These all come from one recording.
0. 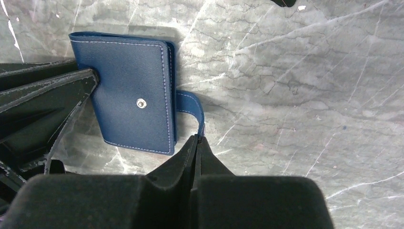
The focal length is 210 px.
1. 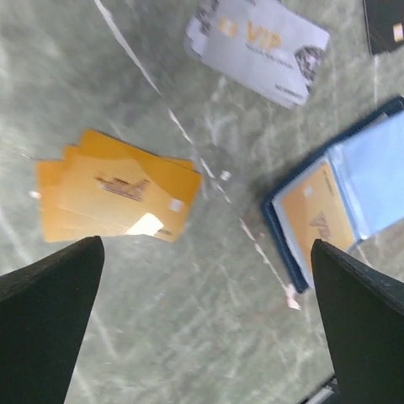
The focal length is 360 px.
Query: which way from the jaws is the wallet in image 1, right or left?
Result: right
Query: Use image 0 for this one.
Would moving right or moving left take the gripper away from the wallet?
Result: right
